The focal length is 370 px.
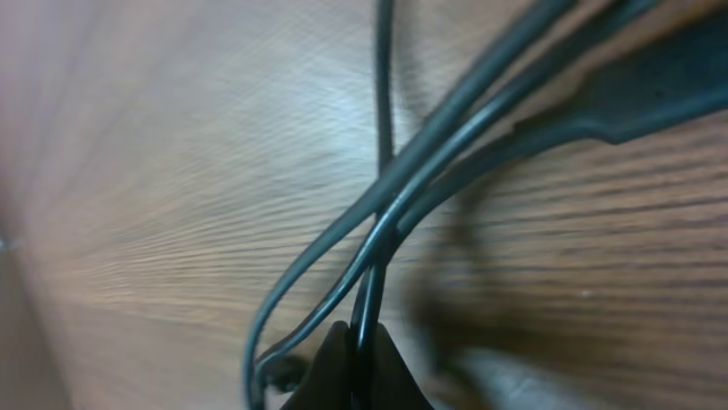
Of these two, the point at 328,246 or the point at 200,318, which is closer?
the point at 328,246

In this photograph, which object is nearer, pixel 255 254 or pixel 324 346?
pixel 324 346

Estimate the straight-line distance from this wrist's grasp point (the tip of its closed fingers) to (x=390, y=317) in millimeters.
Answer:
13

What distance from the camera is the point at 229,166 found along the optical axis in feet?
0.447

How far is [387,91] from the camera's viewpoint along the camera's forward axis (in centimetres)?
8.6

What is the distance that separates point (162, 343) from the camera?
242 mm

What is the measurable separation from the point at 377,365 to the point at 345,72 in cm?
6.7

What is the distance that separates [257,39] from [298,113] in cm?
2.6

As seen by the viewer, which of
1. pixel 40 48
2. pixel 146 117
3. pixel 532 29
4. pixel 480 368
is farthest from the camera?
pixel 40 48

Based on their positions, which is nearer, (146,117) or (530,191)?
(530,191)

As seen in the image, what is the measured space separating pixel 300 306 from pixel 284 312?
1.1 centimetres

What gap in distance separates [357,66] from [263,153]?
0.157 feet

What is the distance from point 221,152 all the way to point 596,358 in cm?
12.8

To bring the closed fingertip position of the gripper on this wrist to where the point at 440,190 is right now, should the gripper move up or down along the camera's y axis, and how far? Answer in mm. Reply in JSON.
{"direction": "up", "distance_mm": 38}

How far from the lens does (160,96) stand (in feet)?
0.512

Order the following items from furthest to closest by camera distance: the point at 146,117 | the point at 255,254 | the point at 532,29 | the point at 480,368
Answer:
1. the point at 146,117
2. the point at 255,254
3. the point at 480,368
4. the point at 532,29

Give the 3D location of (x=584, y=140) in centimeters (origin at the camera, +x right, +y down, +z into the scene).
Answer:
(3.9, -1.1, 6.4)

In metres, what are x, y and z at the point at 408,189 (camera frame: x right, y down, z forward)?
(0.011, -0.003, 0.082)

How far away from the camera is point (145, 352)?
274mm

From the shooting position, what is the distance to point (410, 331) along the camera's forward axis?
0.101 metres

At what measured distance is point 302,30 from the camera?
3.84 inches

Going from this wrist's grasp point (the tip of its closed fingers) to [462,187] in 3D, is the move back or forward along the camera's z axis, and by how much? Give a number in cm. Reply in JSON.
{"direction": "back", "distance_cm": 1.7}

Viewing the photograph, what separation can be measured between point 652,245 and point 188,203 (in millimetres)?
163

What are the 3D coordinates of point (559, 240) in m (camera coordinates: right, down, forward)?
(0.038, 0.007, 0.071)

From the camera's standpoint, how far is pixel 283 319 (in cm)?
13.9

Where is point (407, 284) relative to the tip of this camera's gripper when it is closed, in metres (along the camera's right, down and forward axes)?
(0.013, -0.014, 0.002)

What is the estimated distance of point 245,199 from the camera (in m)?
0.135
